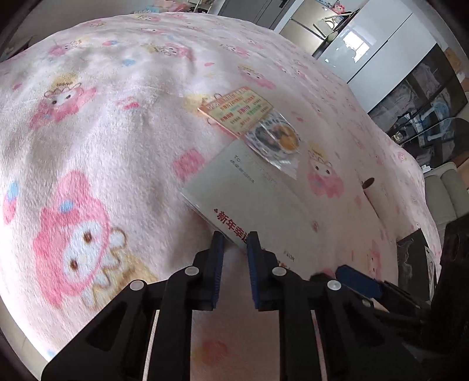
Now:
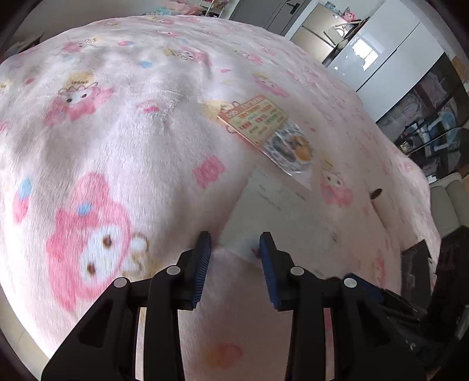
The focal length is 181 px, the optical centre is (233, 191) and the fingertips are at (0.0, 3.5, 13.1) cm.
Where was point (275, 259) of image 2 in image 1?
[258, 258]
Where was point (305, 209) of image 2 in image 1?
[291, 200]
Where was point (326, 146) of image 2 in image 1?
[315, 136]
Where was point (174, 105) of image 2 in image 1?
[154, 100]
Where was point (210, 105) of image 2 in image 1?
[191, 99]
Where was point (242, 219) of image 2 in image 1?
[223, 212]
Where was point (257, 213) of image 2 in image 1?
[238, 205]
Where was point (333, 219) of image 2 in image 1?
[322, 209]
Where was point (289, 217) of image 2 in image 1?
[274, 208]
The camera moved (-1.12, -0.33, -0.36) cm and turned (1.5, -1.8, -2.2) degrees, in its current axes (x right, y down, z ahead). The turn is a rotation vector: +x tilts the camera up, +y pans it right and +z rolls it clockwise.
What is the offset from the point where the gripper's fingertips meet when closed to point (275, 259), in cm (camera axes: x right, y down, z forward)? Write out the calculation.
Same point in image 1: (258, 258)
Lens distortion: too large to triangulate
Depth: about 8.8 cm
Right of the camera: about 2.2 cm
Down from the camera: about 3.6 cm
Offset = (right, down, depth) - fingertips = (2.2, 3.6, 8.8) - (0.0, 3.5, 13.1) = (2.2, 0.1, -4.3) cm
Would closing now pinch that exact spot? maybe
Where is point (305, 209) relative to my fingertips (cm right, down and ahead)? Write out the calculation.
Same point in image 1: (291, 200)
Lens distortion: small
With the camera's turn undone = (291, 200) rotated by (-1.5, 1.8, 2.2) degrees = (297, 207)
Disparity in x = 297 - 305 = -8 px, too small to triangulate
Depth: about 17.5 cm
Right of the camera: about 7.5 cm
Down from the camera: about 1.9 cm
Offset = (right, down, depth) - fingertips = (7.5, 1.9, 17.5) - (0.0, 3.5, 13.1) = (7.5, -1.6, 4.4) cm
Would closing now pinch that exact spot? no
